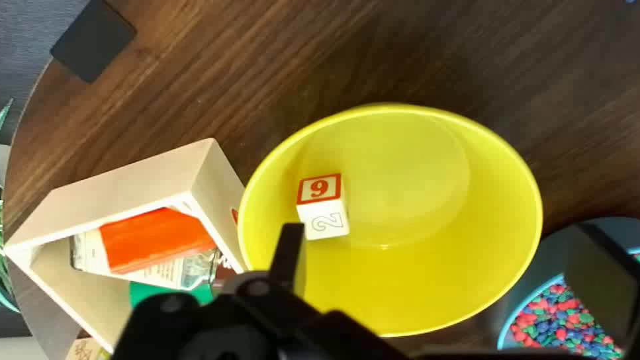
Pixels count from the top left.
Q1. Where would you grab the yellow bowl at column 433, row 253, its left or right side, to pull it out toward the nearest side edge of the image?
A1. right

Q2. If I flick the yellow bowl at column 433, row 253 sideways toward whichever left-or-right border of the image is closest, does it go left or right?
A2. right

